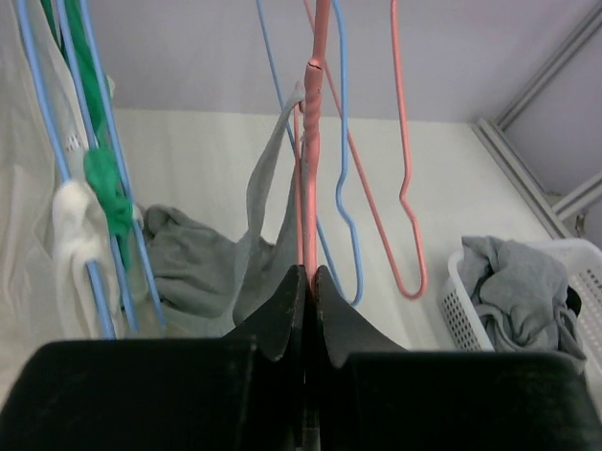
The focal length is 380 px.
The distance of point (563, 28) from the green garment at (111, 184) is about 972 millimeters.
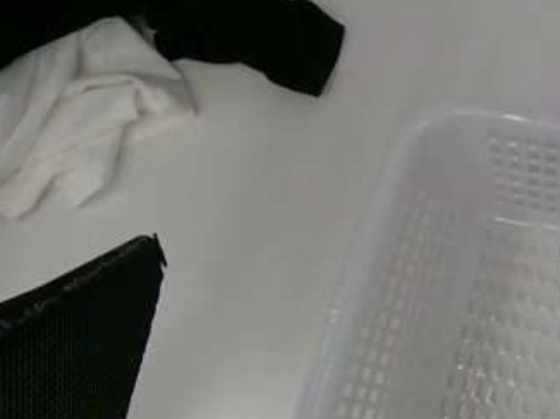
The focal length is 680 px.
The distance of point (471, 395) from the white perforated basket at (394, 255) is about 113 millimeters.
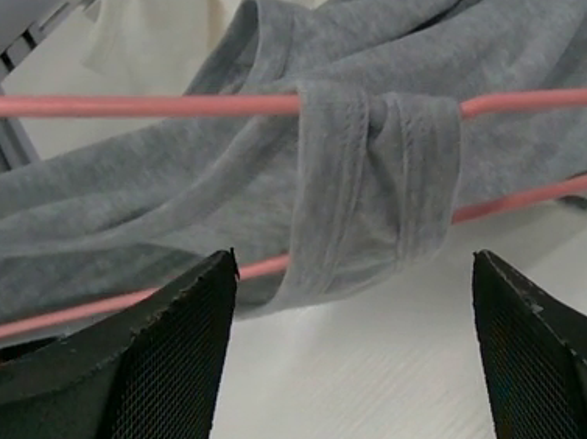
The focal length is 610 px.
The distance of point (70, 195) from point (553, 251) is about 227 millimeters.
